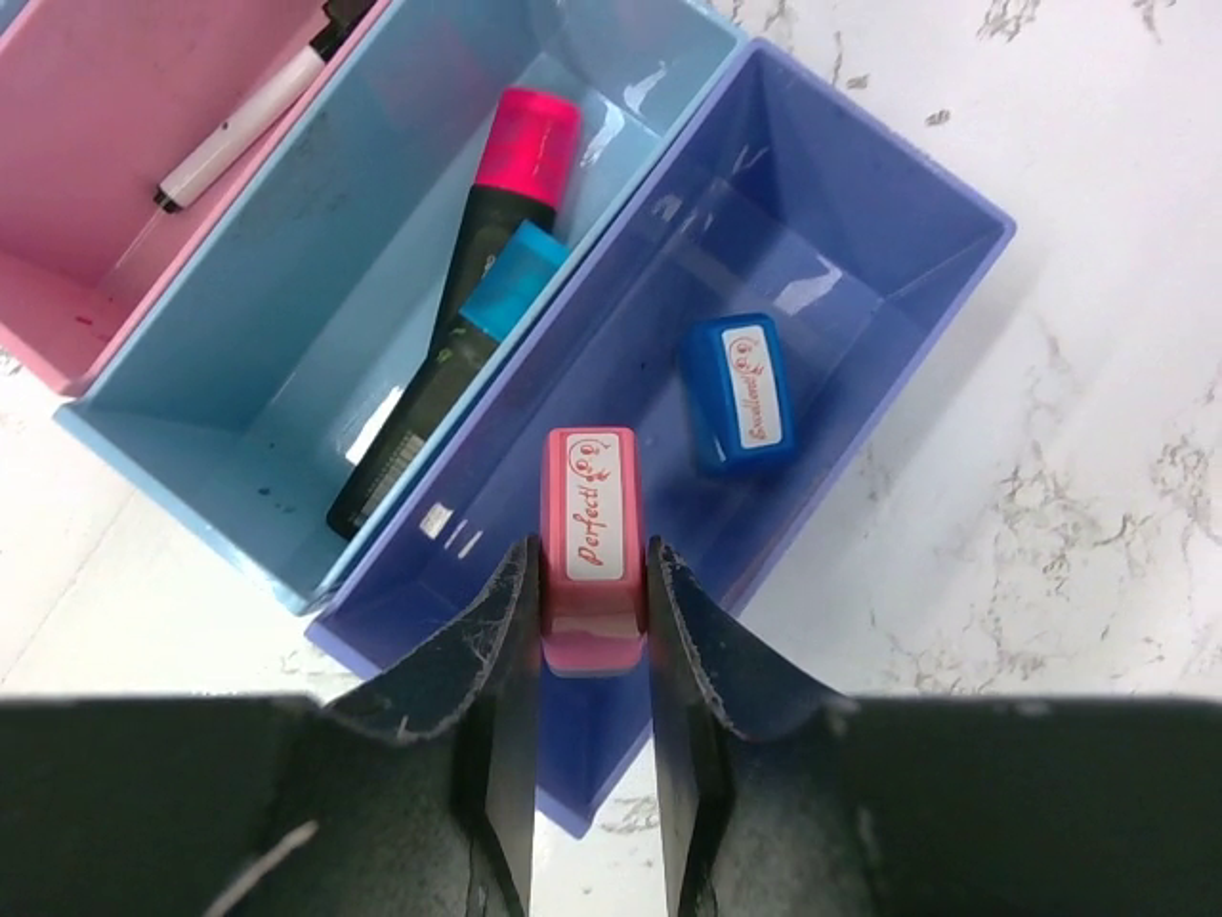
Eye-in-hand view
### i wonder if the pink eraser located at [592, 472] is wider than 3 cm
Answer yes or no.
No

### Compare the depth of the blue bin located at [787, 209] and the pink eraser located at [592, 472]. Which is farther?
The blue bin

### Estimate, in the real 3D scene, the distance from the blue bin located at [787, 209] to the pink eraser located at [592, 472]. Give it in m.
0.129 m

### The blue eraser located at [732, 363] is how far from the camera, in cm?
18.1 cm

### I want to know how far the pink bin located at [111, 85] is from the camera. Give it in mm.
207 mm

